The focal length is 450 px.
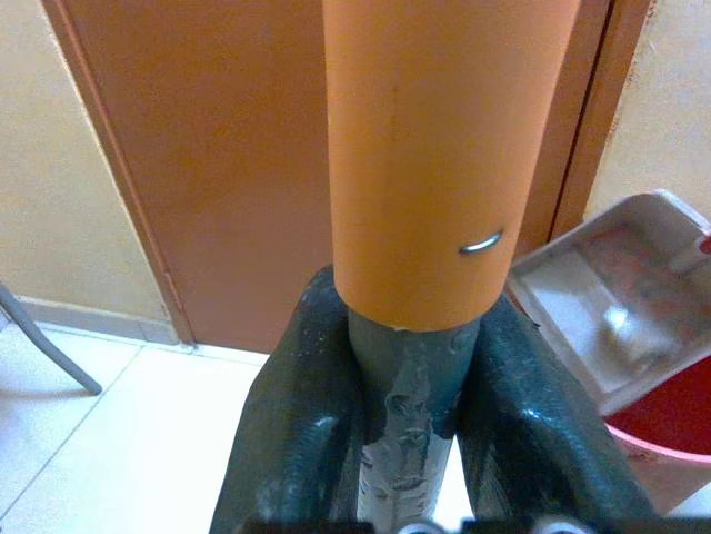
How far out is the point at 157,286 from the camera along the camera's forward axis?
41.95 inches

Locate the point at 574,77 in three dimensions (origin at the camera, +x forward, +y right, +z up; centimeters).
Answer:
(58.8, 28.2, 24.9)

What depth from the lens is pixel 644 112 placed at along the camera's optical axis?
615mm

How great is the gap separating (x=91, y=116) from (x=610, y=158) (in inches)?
33.40

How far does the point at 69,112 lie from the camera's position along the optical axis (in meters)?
0.80

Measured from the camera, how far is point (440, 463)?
0.275 feet

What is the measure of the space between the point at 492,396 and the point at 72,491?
1.02 m

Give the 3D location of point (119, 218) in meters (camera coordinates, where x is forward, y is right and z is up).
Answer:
(0.947, -0.507, 0.102)

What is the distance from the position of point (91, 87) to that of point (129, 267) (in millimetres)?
446

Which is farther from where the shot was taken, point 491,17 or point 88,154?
point 88,154

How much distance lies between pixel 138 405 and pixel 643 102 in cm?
104.5

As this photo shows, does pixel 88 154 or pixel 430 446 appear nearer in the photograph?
pixel 430 446

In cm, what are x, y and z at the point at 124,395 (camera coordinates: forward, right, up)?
(95.6, -50.0, -27.4)

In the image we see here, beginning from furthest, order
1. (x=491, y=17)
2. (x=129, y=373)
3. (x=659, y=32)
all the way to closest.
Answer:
1. (x=129, y=373)
2. (x=659, y=32)
3. (x=491, y=17)

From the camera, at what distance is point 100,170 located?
87.2 centimetres

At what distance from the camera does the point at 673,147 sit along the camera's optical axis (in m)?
0.64

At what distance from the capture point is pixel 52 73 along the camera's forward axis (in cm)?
75.8

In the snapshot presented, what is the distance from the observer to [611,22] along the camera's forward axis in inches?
21.26

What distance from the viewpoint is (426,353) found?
2.49 inches

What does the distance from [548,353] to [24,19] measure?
93.5 centimetres

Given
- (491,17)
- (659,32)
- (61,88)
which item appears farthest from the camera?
(61,88)

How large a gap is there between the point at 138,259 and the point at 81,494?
0.48 m
